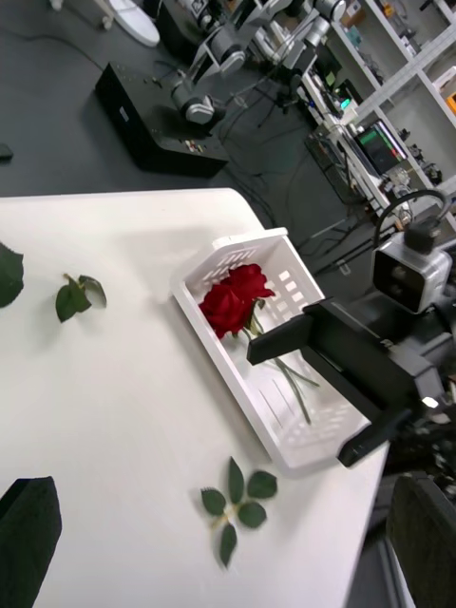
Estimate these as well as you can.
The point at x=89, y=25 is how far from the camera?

Estimated at 245 cm.

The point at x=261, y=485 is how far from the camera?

Estimated at 53 cm.

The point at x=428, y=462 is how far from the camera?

Estimated at 95 cm.

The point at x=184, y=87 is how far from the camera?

Estimated at 214 cm.

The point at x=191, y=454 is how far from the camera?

Estimated at 49 cm.

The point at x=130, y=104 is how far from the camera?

Estimated at 196 cm.

